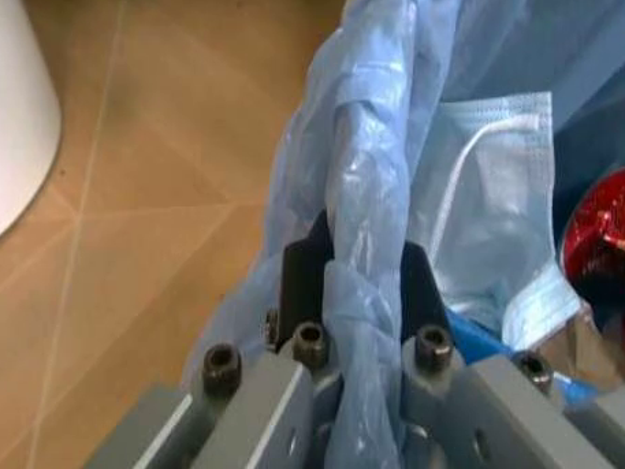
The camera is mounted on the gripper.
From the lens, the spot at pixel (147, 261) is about 531 mm away.
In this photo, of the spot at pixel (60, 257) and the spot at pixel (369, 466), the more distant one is the spot at pixel (60, 257).
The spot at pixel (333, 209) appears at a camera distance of 101 mm.
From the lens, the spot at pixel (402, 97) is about 111 mm away.
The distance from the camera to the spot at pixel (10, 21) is 484 mm.
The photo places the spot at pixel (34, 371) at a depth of 463 mm.
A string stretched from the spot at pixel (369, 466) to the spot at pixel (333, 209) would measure 41 mm.
